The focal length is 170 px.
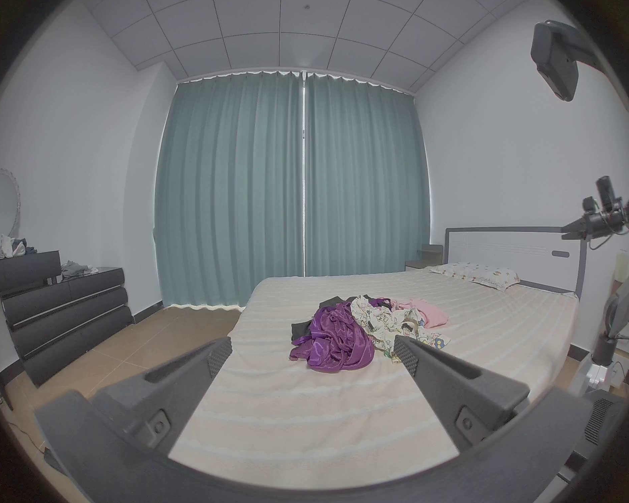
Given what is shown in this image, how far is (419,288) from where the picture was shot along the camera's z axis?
104.3cm

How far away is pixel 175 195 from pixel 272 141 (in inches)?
47.45

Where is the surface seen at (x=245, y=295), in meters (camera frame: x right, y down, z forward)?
(-0.736, 0.469, 1.731)

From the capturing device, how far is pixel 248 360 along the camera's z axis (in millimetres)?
421

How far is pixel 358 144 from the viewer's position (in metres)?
1.77

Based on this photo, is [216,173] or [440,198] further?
[440,198]

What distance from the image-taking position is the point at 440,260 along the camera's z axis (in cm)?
177.9

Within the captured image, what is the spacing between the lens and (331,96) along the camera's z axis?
1674 mm

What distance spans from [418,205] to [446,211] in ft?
1.19

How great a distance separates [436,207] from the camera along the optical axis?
6.122ft

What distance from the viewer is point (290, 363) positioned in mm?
421

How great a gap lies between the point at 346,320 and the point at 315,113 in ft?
6.95

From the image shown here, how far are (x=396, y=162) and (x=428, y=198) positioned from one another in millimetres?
624

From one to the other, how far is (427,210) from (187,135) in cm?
303.1

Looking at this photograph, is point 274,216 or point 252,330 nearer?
point 252,330

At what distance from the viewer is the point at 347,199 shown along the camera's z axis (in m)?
1.81

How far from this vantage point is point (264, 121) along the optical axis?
1.59m

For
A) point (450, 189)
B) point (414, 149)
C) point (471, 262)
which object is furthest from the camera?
point (414, 149)

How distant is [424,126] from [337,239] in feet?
6.63

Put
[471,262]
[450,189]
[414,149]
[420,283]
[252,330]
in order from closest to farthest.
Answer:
1. [252,330]
2. [420,283]
3. [471,262]
4. [450,189]
5. [414,149]

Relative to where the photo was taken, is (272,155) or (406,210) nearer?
(272,155)

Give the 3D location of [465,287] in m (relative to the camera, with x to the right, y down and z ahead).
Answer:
(1.042, 0.246, 0.952)

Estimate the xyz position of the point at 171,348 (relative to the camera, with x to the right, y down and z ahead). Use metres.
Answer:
(-1.058, 0.715, 0.937)
